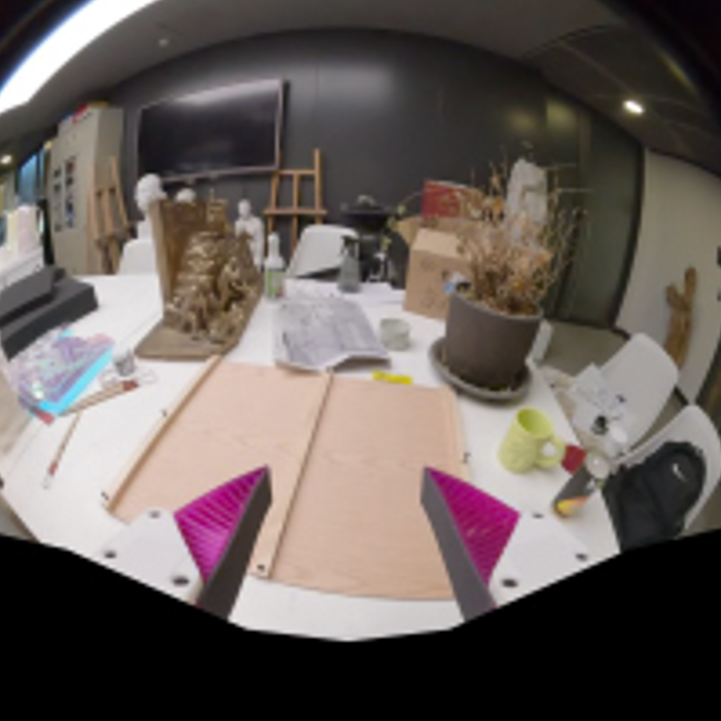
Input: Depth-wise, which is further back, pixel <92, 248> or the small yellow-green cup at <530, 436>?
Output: pixel <92, 248>
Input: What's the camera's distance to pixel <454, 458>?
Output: 1.7 ft
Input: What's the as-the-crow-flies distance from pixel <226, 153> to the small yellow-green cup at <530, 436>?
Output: 9.2 ft
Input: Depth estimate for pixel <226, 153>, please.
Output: 6.7 ft
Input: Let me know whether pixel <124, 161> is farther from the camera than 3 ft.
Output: yes
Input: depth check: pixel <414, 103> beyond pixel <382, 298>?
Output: yes
